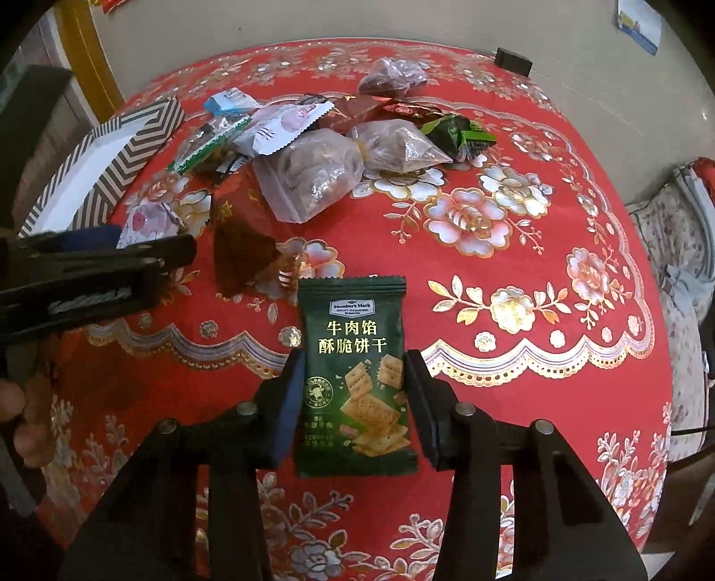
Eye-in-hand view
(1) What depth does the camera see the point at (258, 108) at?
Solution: 214 mm.
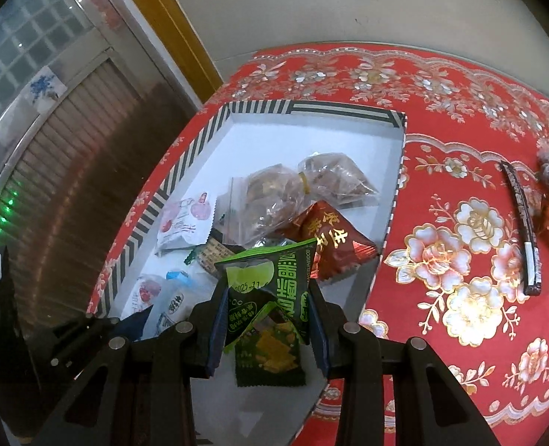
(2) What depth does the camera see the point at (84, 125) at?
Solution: 321 mm.
